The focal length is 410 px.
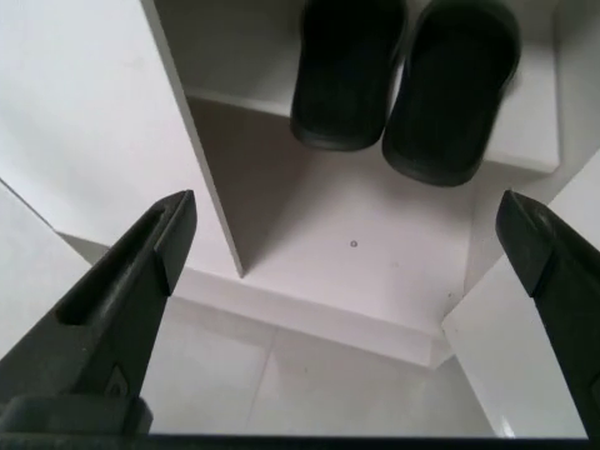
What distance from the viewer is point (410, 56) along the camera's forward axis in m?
0.244

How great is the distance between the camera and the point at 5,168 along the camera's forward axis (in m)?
0.352

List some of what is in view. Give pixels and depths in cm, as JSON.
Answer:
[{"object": "black slippers", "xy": [405, 81], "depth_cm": 24.5}]

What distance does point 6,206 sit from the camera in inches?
25.59

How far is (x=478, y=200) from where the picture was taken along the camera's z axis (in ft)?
1.341

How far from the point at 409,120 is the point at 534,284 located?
0.521ft

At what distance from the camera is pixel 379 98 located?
24.9 centimetres

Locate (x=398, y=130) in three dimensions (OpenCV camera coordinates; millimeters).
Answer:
(59, -57, 241)

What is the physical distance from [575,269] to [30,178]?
402 millimetres

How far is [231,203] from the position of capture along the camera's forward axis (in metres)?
0.462

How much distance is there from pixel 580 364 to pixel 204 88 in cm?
28.4

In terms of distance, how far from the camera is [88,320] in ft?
0.262

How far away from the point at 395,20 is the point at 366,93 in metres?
0.049

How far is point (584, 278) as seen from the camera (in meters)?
0.083

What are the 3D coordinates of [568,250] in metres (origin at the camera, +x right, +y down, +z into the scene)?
(0.062, 0.006, 0.091)

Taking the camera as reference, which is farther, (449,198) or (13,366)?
(449,198)

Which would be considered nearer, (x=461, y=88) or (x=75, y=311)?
(x=75, y=311)

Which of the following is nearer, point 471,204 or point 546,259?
point 546,259
